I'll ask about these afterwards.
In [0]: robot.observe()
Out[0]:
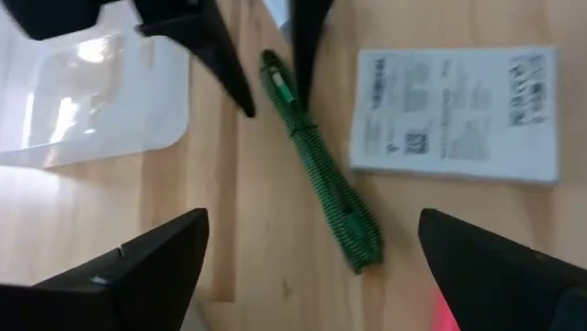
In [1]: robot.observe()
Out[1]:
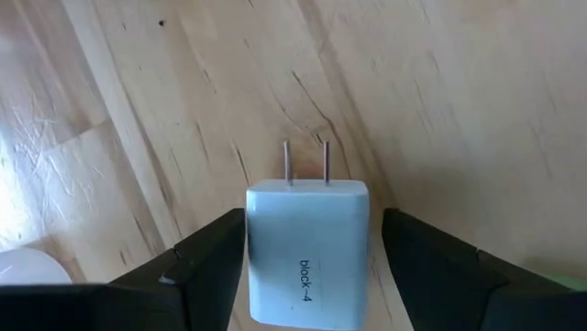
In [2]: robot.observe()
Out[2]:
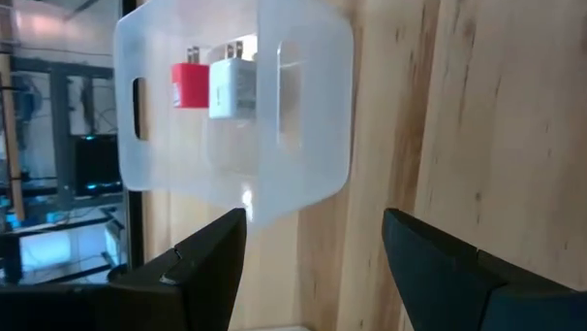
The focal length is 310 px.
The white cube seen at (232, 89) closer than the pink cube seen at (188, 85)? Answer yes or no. yes
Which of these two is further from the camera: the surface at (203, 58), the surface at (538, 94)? Of the surface at (203, 58) and the surface at (538, 94), the more distant from the viewpoint is the surface at (203, 58).
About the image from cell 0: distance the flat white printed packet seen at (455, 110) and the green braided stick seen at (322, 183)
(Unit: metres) From the flat white printed packet seen at (455, 110) to the green braided stick seen at (322, 183) it is 0.095 m.
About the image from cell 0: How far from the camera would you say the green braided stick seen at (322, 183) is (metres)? The distance between the lens and the green braided stick seen at (322, 183) is 0.207 m.
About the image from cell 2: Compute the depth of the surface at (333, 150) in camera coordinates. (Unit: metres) The depth at the surface at (333, 150) is 0.192 m.
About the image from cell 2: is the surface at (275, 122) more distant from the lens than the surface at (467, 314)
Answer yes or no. yes
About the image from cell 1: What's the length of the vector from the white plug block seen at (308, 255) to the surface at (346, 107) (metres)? The 3D distance between the white plug block seen at (308, 255) and the surface at (346, 107) comes to 0.054 m.
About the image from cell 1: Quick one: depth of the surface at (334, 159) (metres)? The surface at (334, 159) sits 0.117 m from the camera.
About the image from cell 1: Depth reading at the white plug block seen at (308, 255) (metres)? The z-distance from the camera to the white plug block seen at (308, 255) is 0.095 m.
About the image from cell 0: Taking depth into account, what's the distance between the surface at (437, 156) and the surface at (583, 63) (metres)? Taking depth into account, the surface at (437, 156) and the surface at (583, 63) are 0.109 m apart.
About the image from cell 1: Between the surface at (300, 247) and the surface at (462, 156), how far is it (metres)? Measured point to point, the surface at (462, 156) and the surface at (300, 247) are 0.065 m apart.
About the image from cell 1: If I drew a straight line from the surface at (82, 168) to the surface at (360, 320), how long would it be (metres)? From the surface at (82, 168) to the surface at (360, 320) it is 0.127 m.
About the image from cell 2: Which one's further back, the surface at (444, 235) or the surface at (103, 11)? Comparing the surface at (444, 235) with the surface at (103, 11), the object at greater depth is the surface at (103, 11).
